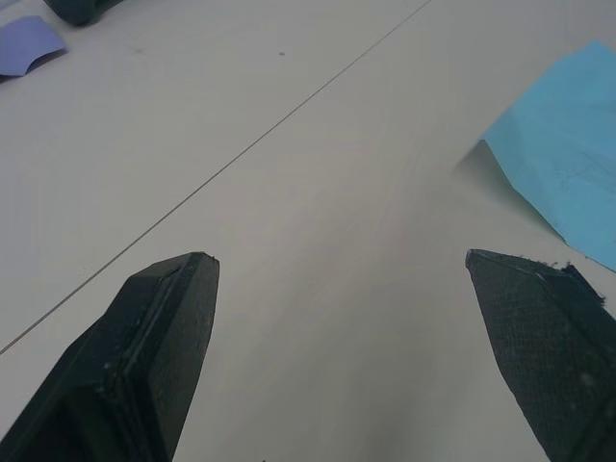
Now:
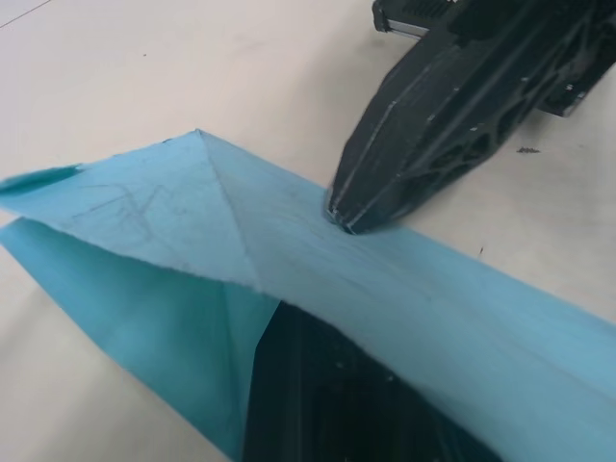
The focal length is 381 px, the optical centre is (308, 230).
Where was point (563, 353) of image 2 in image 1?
out of view
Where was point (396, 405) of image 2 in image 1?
out of view
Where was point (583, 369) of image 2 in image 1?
out of view
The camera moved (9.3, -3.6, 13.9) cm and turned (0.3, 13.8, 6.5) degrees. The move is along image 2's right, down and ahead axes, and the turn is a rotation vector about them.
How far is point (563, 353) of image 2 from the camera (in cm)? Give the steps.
Match in image 1: out of view, so can't triangulate
Depth by eye ≈ 8.4 cm
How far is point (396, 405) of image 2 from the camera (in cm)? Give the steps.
Match in image 1: out of view, so can't triangulate
Depth by eye ≈ 6.3 cm
